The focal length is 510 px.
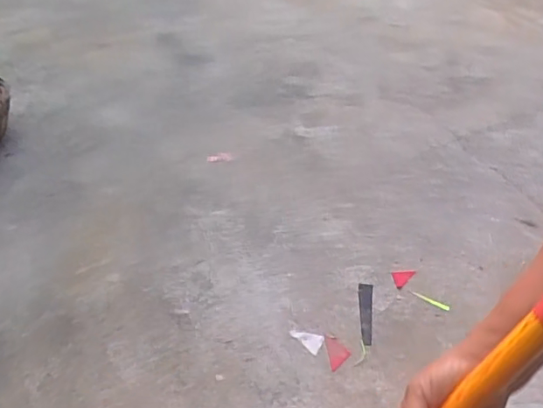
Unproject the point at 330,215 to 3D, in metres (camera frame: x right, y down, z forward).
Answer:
(0.209, 0.041, 1.798)

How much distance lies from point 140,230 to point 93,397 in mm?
624

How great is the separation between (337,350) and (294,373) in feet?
0.447

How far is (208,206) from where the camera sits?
182.6cm

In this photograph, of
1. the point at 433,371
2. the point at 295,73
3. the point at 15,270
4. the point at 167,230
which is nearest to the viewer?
the point at 433,371

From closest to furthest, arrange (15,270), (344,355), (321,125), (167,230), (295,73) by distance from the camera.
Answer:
(344,355) < (15,270) < (167,230) < (321,125) < (295,73)

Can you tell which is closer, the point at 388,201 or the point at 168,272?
the point at 168,272

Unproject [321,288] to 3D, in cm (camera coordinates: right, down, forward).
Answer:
(15.0, 25.4, 153.9)

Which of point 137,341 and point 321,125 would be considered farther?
point 321,125

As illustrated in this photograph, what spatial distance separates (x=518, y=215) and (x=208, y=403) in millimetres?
1234

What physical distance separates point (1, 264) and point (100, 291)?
0.342m

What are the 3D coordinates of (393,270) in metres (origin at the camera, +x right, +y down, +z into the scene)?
(0.379, 0.208, 1.591)

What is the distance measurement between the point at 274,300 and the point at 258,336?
5.41 inches

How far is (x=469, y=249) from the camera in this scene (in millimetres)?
1635

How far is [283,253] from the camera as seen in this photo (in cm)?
165.1

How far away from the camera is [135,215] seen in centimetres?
179.0

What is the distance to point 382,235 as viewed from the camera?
1.712 meters

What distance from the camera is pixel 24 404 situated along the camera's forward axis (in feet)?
4.005

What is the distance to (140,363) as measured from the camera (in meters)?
1.317

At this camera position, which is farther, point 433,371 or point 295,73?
point 295,73

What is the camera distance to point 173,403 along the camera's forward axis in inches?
48.58

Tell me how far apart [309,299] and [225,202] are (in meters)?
0.526

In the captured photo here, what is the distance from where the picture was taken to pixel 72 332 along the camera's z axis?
137.9 cm
